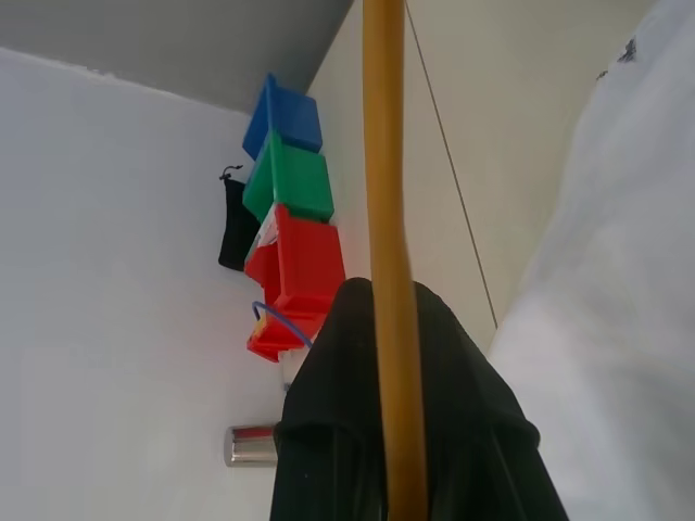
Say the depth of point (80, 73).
73.3 cm
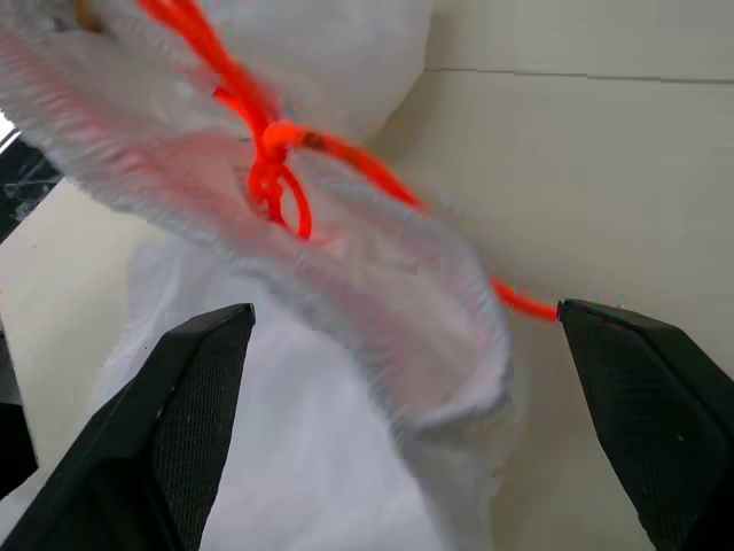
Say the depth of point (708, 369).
6.6 cm
